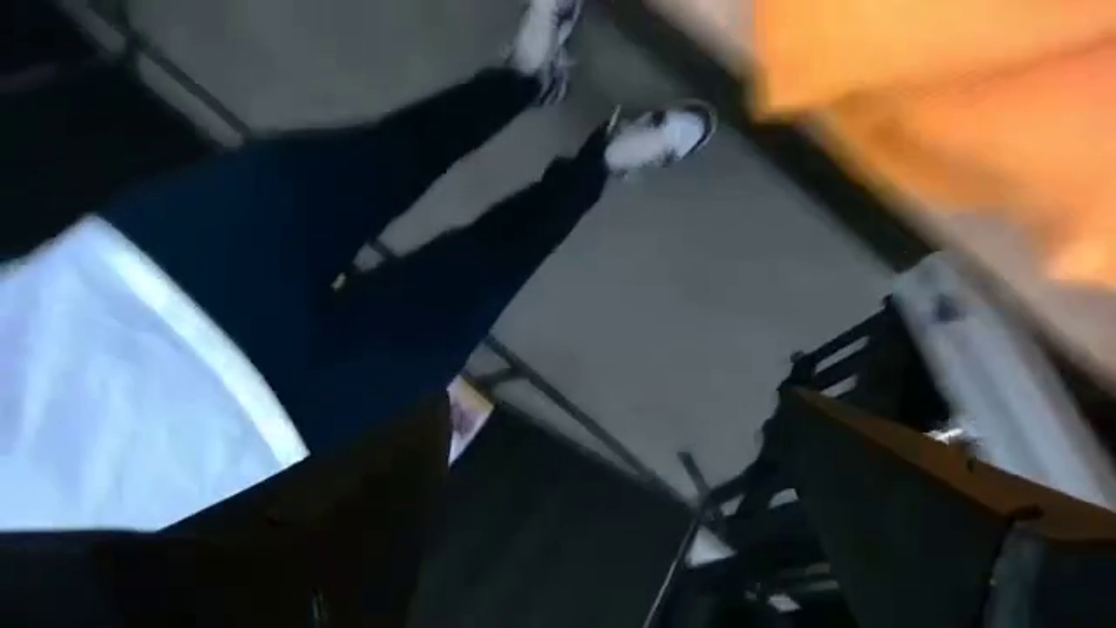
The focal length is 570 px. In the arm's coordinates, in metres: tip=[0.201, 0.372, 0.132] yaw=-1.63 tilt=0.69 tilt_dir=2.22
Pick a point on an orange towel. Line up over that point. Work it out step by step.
Orange towel: at (959, 89)
Going straight down, the gripper lands at: (803, 144)
Error right in the picture ≈ 0.033 m
Error up in the picture ≈ 0.037 m
Picture right, in the arm's axes = (cos(yaw), sin(yaw)) = (cos(-1.63), sin(-1.63)) = (-0.059, -0.998)
Picture up, in the arm's axes = (-sin(yaw), cos(yaw)) = (0.998, -0.059)
Move = error right × picture right + error up × picture up = 0.033 × (-0.059, -0.998) + 0.037 × (0.998, -0.059) = (0.035, -0.035) m
Target = tip + move = (0.201, 0.372) + (0.035, -0.035) = (0.236, 0.337) m
Length of the move = √(0.035² + (-0.035)²) = 0.049 m
Lined up before moving (within 0.02 m)? 0.049 ≥ 0.02, so no
